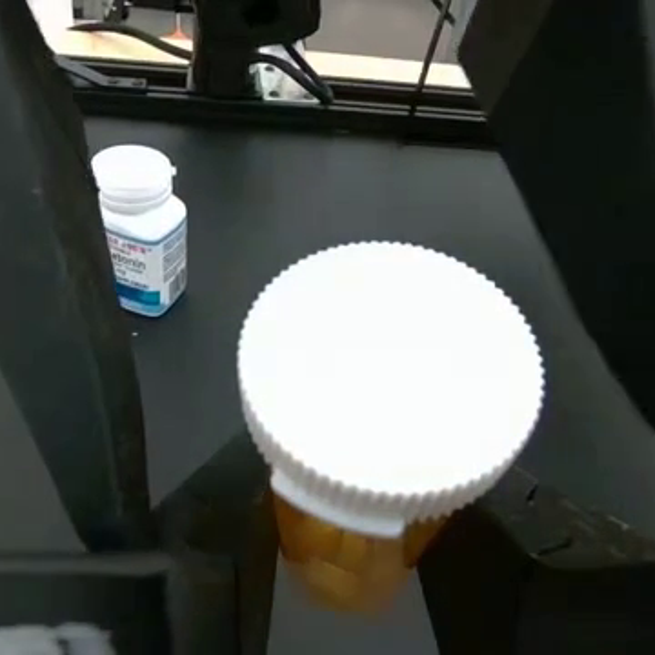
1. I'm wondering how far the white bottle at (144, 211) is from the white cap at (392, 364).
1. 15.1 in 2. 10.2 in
2.
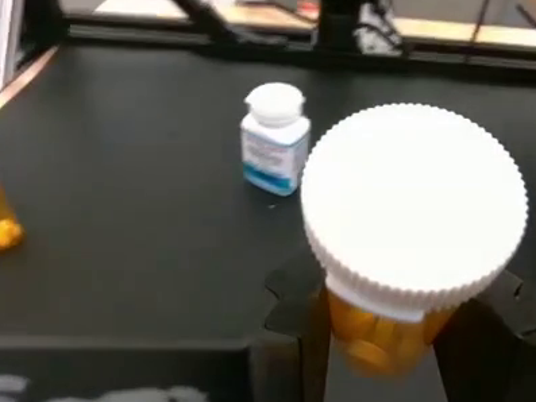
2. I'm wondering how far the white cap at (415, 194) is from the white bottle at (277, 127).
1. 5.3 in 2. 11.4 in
2.
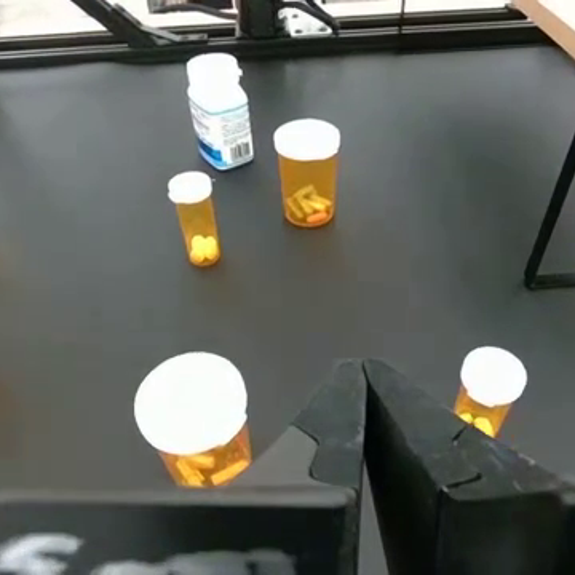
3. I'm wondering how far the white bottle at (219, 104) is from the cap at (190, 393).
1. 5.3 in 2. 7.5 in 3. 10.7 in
3.
